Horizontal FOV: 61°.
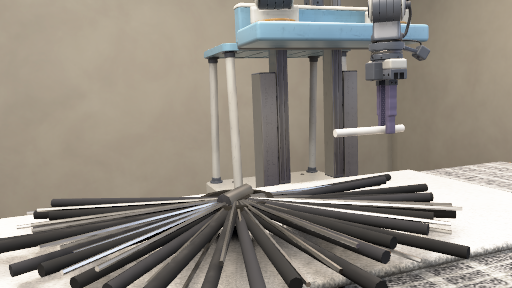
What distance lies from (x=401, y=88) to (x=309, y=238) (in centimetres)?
261.1

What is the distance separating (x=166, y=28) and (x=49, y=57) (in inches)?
25.77

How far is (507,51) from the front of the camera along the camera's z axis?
222.5 cm

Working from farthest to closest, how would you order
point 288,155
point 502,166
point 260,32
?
1. point 288,155
2. point 502,166
3. point 260,32

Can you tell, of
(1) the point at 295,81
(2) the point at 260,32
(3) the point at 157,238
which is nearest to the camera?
(3) the point at 157,238

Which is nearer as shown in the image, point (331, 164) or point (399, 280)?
point (399, 280)

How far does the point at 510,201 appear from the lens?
2.588 ft

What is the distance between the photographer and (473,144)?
247.2 centimetres

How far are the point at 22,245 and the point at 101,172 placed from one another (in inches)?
78.89

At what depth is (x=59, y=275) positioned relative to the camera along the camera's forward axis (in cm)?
53.5

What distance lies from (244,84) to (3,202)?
4.949 feet

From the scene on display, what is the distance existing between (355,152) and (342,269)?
1.084 meters

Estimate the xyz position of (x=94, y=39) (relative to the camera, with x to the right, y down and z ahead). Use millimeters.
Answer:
(-894, -578, 2389)

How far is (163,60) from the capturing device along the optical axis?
253.0 cm

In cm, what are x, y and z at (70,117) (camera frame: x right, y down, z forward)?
(-102.5, -14.6, 238.4)

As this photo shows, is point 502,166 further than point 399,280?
Yes

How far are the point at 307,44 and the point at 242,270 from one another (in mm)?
831

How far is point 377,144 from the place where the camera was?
311.4 cm

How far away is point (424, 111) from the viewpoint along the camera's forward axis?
2.819m

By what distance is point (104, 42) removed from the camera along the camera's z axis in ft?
7.900

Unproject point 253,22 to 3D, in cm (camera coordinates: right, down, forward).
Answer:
(-0.7, -32.9, 116.9)

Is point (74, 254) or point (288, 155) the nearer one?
point (74, 254)

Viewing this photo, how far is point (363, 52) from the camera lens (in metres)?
2.999
